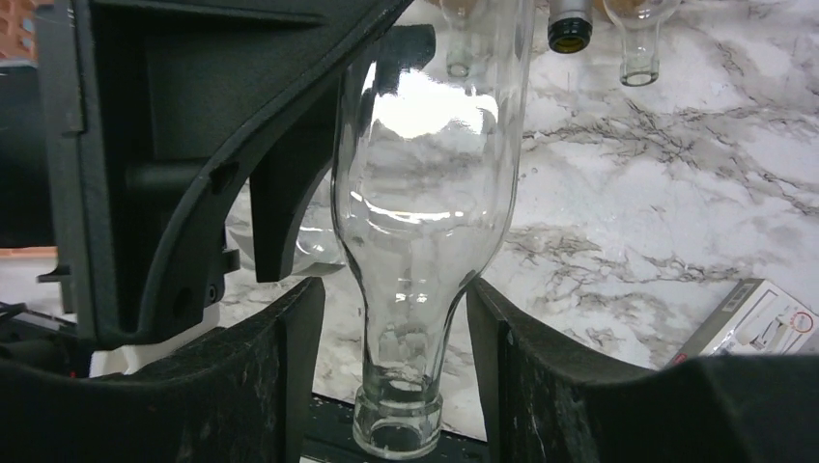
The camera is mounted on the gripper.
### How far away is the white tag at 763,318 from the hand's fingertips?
36.6 centimetres.

